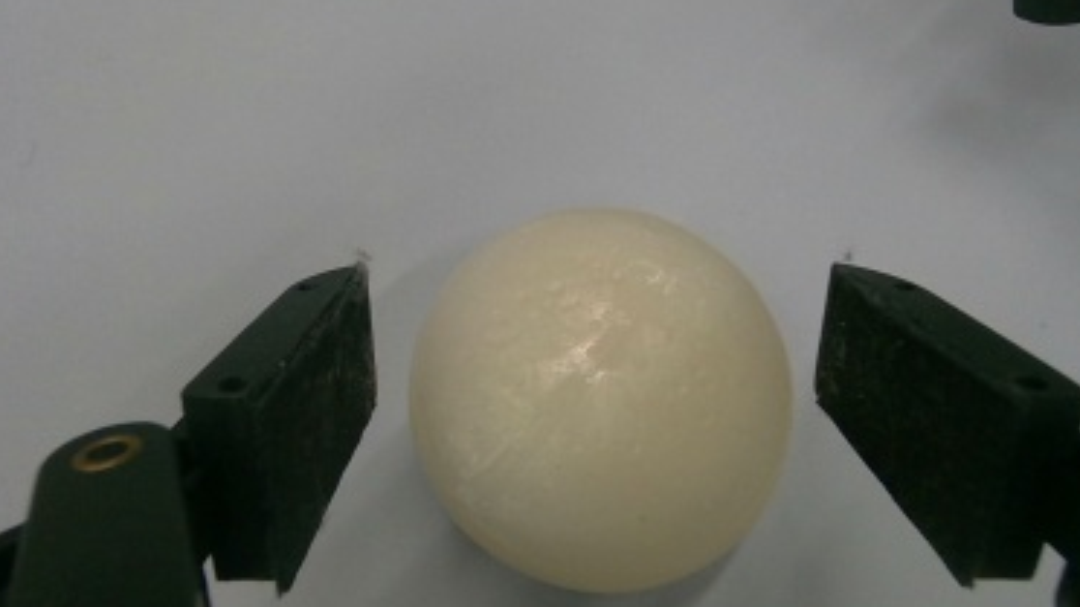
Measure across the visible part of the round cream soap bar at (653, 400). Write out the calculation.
Physical size ≈ 6.5 cm
Endpoints: (410, 400), (791, 400)
Apparent size = 791 - 410 = 381 px
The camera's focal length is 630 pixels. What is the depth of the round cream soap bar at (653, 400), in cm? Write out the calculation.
Distance from the camera = focal length · physical size / apparent size = 630 · 6.5 / 381 = 10.7 cm
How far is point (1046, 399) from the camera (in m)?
0.063
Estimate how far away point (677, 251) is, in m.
0.114
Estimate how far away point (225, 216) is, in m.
0.158
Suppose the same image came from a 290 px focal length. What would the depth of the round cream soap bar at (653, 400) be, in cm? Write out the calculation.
Distance from the camera = focal length · physical size / apparent size = 290 · 6.5 / 381 = 4.9 cm
